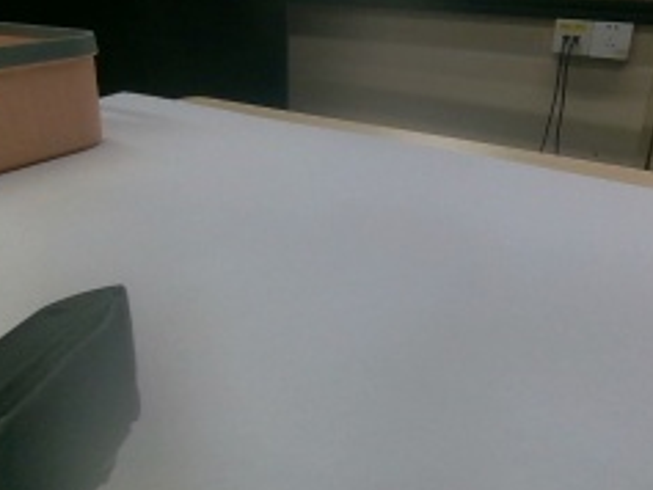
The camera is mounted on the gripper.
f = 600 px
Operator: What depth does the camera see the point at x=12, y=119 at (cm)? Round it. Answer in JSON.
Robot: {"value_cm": 45}
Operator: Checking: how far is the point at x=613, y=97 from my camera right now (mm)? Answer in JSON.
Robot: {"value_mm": 1375}
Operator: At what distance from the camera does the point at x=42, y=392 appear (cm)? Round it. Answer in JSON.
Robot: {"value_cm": 7}
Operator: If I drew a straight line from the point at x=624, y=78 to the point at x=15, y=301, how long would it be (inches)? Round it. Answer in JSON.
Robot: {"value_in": 55}
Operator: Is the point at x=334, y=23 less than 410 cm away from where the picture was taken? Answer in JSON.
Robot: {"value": true}
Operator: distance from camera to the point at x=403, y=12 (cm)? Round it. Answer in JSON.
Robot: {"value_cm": 158}
